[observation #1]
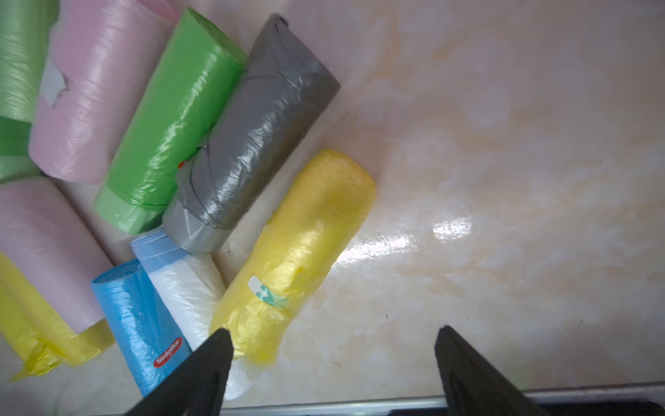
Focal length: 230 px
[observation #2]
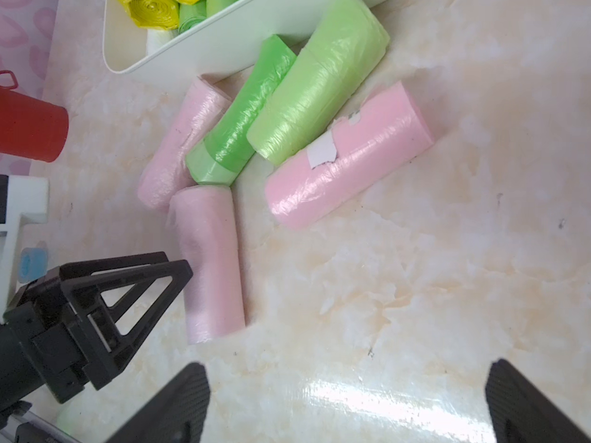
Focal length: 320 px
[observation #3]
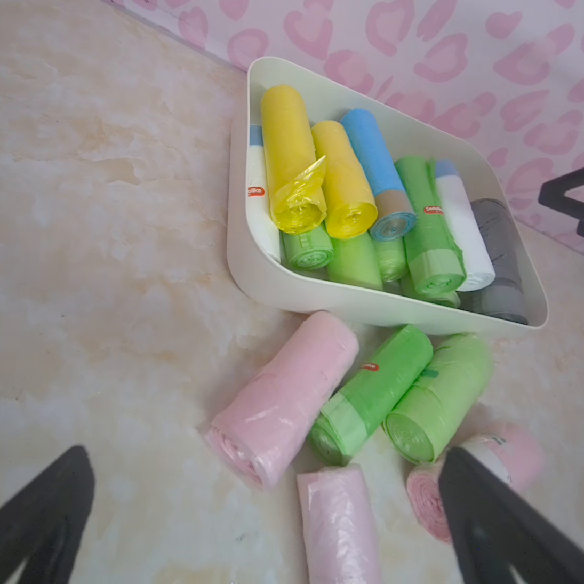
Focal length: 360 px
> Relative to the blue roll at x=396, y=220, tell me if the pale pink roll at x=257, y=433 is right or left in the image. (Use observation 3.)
left
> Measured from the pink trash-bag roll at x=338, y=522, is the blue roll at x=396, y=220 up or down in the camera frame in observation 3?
up
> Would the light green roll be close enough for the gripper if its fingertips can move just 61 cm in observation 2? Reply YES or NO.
YES.
